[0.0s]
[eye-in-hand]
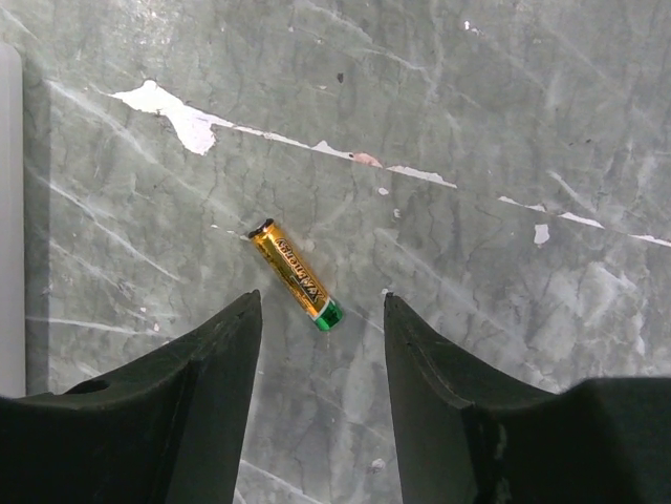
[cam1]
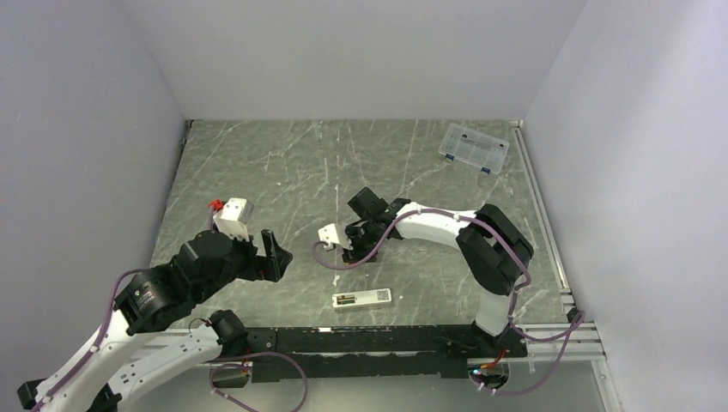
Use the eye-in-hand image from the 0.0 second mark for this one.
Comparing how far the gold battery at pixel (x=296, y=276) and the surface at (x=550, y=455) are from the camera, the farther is the gold battery at pixel (x=296, y=276).
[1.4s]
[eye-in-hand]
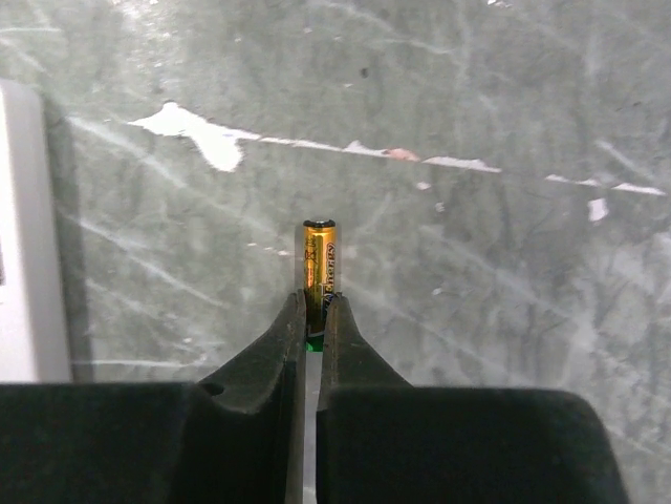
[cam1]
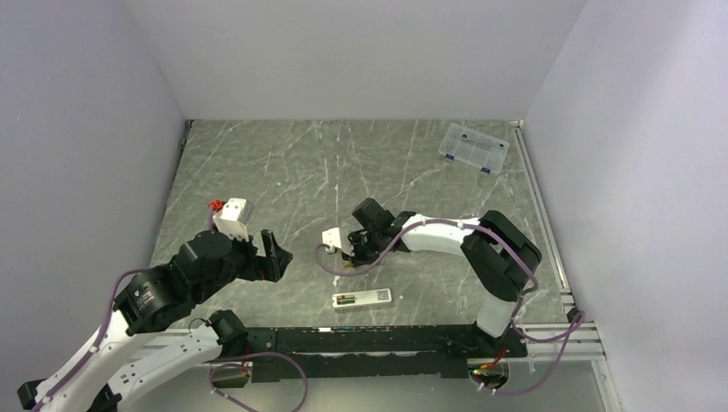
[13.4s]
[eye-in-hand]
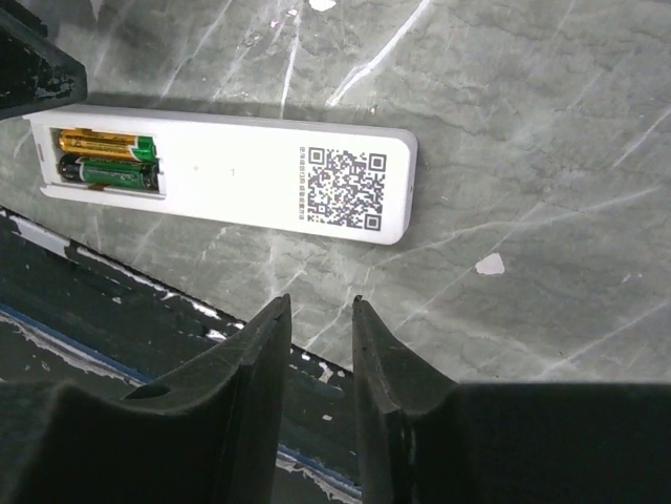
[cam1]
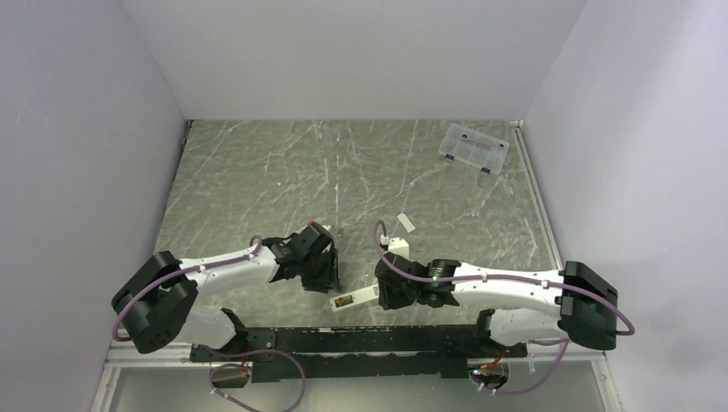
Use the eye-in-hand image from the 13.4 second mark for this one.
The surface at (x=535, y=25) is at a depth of 5.2 inches.
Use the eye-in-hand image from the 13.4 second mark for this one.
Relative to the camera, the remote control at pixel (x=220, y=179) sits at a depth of 6.2 inches.
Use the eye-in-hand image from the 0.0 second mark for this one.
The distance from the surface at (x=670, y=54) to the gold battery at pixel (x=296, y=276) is 5.8 inches.
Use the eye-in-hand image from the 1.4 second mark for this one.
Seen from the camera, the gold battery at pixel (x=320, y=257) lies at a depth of 5.6 inches.
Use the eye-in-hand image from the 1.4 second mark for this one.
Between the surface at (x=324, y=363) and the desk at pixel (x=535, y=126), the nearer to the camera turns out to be the surface at (x=324, y=363).
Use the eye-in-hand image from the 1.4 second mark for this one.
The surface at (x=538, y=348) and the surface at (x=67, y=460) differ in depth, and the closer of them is the surface at (x=67, y=460).
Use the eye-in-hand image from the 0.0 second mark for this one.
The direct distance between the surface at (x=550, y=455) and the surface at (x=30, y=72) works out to 6.6 inches.
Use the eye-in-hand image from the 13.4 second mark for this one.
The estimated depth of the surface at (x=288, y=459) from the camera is 9.0 inches.
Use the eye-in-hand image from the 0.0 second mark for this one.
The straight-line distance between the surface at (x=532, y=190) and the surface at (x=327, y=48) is 3.4 inches.
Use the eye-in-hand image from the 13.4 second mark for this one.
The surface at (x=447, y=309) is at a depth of 6.9 inches.
